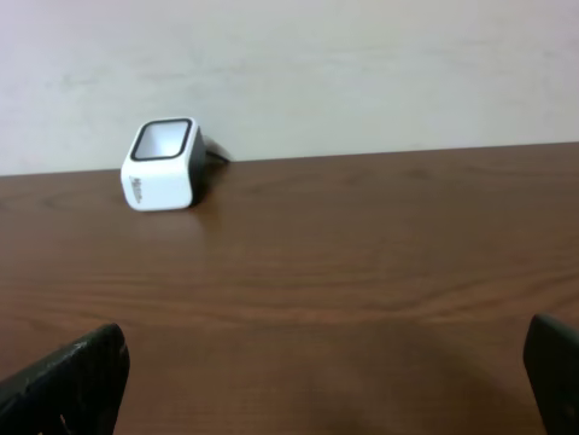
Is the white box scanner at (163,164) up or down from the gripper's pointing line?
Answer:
down
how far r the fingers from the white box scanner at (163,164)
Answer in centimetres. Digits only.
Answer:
42.4
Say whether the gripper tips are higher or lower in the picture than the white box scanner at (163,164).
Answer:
lower
